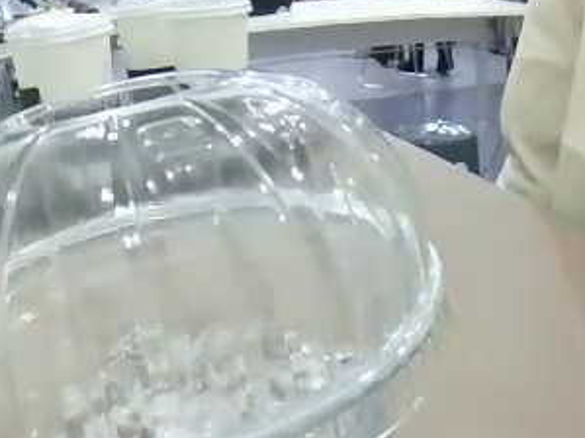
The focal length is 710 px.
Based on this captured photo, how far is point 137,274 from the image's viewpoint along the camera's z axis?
8.6 cm

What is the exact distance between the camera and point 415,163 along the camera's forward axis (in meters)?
0.714

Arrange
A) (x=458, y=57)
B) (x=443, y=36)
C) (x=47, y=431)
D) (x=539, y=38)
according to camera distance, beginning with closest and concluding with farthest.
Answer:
(x=47, y=431) < (x=539, y=38) < (x=443, y=36) < (x=458, y=57)

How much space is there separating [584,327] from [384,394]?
1.207ft

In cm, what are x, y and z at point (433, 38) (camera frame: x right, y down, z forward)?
(44.9, -59.7, 223.5)

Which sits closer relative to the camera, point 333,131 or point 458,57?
point 333,131

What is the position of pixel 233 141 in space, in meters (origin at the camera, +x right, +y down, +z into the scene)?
(-0.008, -0.010, 0.094)

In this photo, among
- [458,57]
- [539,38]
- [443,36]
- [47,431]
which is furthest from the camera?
[458,57]

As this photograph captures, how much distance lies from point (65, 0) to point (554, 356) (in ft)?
8.631

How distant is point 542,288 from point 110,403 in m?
0.426

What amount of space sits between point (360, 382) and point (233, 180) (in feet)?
0.101

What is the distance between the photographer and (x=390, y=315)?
8.8 centimetres

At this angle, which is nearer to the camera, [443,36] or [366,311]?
[366,311]

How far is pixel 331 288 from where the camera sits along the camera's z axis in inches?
3.48

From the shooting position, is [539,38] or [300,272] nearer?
[300,272]

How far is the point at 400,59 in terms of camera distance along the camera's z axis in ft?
17.810

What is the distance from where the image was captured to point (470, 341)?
15.88 inches

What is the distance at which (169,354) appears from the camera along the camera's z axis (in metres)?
0.083

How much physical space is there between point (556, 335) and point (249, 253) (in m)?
0.359

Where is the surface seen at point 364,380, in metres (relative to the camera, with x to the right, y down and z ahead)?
(0.009, 0.019, 0.083)

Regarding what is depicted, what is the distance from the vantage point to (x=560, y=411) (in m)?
0.336

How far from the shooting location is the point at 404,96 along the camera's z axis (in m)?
4.678
